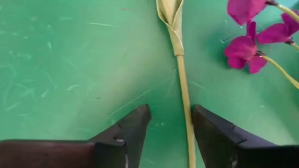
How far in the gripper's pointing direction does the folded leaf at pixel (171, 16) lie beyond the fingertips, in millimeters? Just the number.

13

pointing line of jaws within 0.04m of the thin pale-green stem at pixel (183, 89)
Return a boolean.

True

